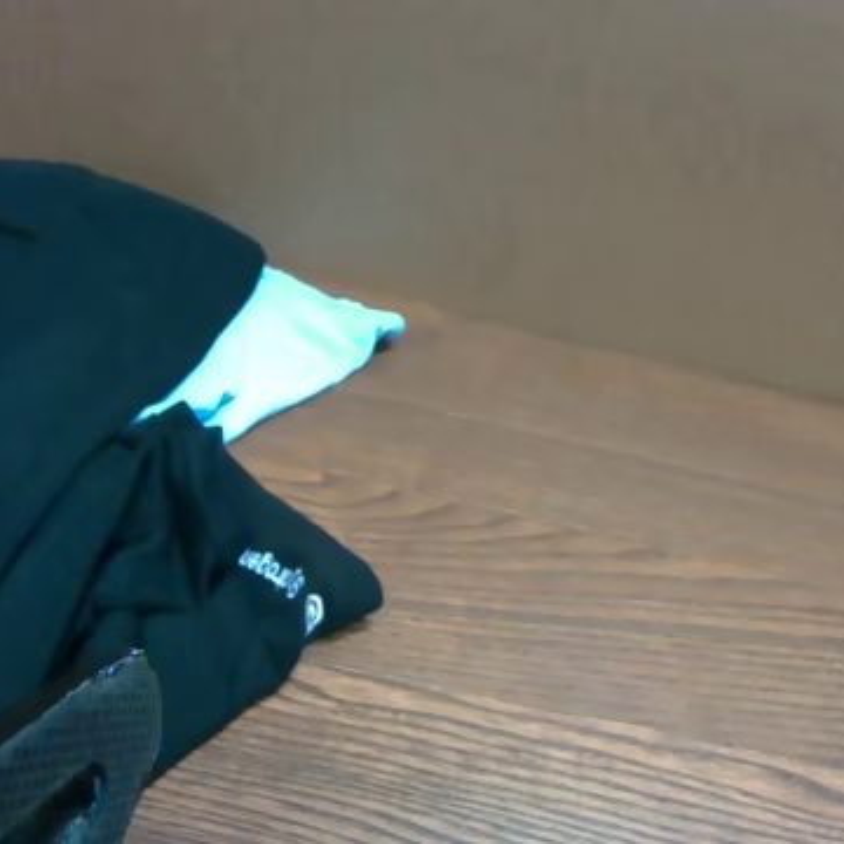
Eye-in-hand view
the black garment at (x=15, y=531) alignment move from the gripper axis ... left 19.1 cm; down 8.8 cm
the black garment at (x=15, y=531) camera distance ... 28.3 cm
